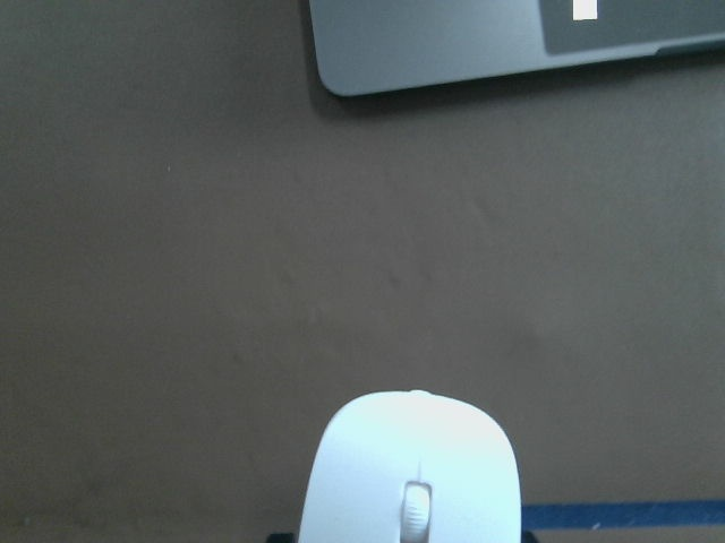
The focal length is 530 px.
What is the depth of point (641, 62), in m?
0.207
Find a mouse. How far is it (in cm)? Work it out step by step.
Location: (414, 466)
Edges: (313, 466), (515, 466)
Apparent span = 515 - 313 = 202 px
True span ≈ 5.1 cm
Depth = focal length · true span / apparent span = 530 · 5.1 / 202 = 13.4 cm
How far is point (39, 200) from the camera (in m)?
0.208
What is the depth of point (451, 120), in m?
0.207
